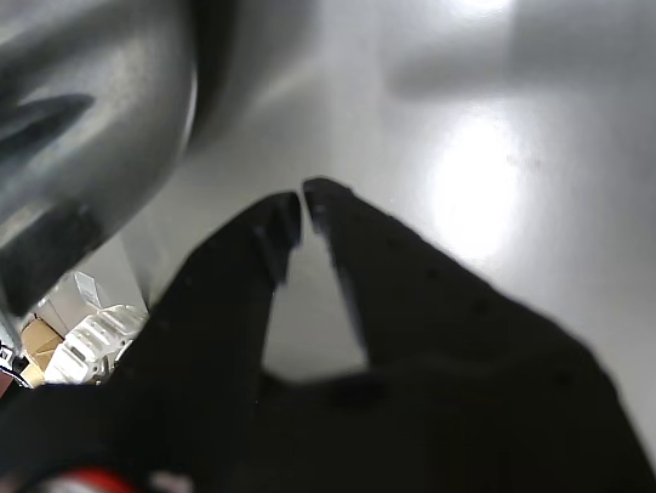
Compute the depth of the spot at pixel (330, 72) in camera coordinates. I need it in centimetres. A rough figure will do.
14 cm

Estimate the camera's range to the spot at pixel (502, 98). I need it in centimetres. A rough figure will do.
11 cm

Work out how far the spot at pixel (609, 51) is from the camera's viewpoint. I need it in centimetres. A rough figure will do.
9 cm

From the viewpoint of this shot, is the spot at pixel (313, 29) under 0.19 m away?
yes

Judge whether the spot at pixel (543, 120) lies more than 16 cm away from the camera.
no

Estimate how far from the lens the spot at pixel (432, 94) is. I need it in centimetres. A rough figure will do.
12 cm

